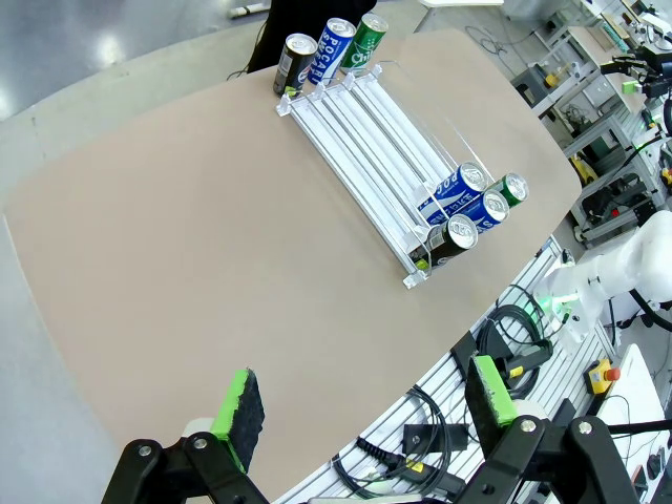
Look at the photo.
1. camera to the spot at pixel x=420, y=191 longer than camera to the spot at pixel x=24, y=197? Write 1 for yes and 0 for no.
1
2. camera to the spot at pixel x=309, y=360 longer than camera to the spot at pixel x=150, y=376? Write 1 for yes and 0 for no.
1
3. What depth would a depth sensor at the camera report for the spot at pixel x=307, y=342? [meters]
0.522
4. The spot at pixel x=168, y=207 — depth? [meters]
0.510
